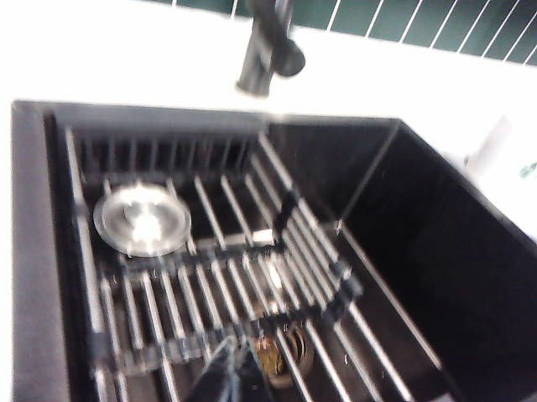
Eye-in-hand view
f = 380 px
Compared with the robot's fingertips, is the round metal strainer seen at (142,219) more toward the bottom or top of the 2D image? Top
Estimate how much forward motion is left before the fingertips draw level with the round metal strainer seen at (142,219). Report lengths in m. 0.236 m
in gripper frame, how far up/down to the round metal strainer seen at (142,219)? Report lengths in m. Down 0.107 m
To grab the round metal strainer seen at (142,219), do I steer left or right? Left
